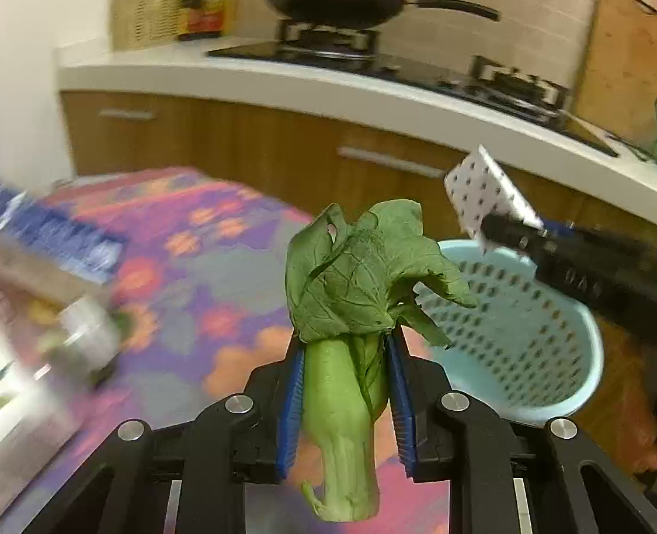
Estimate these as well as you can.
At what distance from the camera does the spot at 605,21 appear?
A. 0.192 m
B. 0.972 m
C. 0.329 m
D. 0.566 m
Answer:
D
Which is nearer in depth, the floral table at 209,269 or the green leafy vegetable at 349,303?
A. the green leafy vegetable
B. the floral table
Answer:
A
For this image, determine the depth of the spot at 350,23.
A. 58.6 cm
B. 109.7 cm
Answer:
A
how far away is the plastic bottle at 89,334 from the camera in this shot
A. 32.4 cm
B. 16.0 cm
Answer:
B
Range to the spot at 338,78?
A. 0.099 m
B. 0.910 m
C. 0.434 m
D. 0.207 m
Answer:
C
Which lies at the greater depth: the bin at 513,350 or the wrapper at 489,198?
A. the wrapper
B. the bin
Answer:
B
